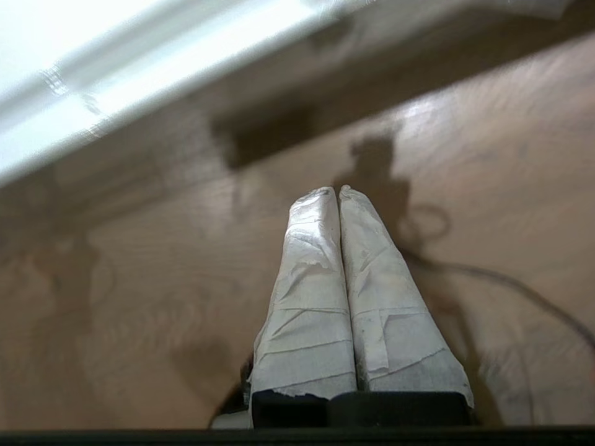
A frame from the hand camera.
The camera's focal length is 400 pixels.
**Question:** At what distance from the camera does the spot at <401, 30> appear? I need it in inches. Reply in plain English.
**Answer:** The spot at <401, 30> sits 25.5 in from the camera.

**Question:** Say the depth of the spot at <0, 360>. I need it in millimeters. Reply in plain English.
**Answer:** The camera is separated from the spot at <0, 360> by 1075 mm.

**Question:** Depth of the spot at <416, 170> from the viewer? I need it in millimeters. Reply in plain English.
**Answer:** In this image, the depth of the spot at <416, 170> is roughly 702 mm.

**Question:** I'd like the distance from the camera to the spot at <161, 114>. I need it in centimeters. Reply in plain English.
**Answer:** The spot at <161, 114> appears at a camera distance of 78.2 cm.

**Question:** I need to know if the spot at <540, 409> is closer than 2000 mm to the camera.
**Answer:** yes

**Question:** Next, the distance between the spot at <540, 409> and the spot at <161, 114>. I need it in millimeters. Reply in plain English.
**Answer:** A straight line from the spot at <540, 409> to the spot at <161, 114> would be 943 mm long.

